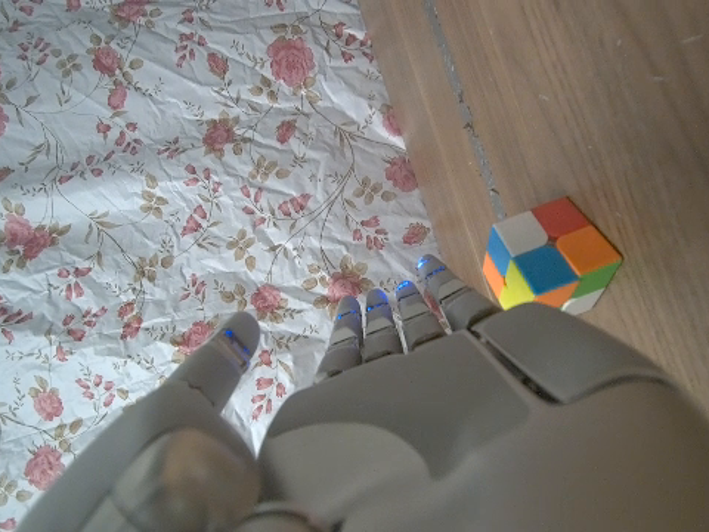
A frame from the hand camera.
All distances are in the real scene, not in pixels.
What's the length of the vector from pixel x=497, y=262 to pixel x=341, y=249? Roughly is fine. Don't use digits.
Answer:
three hundred forty-seven millimetres
Tell me the distance from the viewpoint to pixel x=37, y=132. Roughly is fine. Don't use digits.
Answer:
six hundred five millimetres
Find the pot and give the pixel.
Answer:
not visible
